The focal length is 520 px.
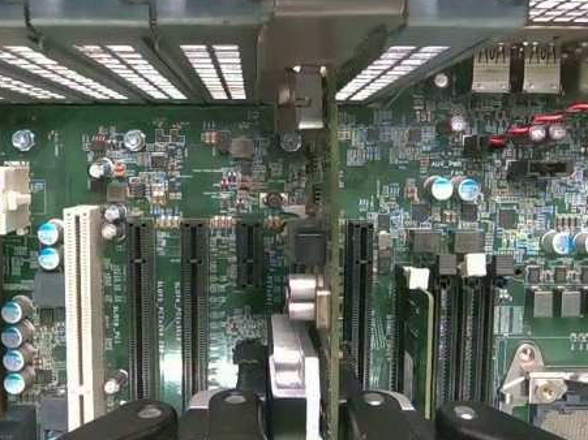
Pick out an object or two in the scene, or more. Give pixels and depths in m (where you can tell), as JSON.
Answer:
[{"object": "gpu", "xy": [331, 272]}, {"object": "green motherboard", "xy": [200, 159], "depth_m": 0.191}]

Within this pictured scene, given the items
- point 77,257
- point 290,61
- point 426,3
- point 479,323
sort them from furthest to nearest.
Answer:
point 479,323, point 77,257, point 290,61, point 426,3

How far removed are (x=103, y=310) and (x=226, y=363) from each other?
5.1 cm

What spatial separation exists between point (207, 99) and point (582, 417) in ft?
0.620

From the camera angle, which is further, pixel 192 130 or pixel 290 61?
pixel 192 130

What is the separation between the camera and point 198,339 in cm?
19.7

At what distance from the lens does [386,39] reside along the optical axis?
0.095m

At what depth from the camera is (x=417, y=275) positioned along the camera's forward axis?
0.181 metres

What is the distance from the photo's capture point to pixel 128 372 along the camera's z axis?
19.6cm

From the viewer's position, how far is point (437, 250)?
0.642 feet

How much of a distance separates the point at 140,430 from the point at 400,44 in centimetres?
8.7

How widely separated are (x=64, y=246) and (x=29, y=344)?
0.041 metres

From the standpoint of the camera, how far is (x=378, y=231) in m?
0.199

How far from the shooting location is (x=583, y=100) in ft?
0.597

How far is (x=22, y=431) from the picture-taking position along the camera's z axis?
7.30 inches

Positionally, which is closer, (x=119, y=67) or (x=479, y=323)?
(x=119, y=67)

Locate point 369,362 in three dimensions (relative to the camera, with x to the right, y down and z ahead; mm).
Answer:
(29, 55, 201)

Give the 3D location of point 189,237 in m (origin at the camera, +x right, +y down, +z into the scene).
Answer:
(-0.039, 0.006, 0.189)
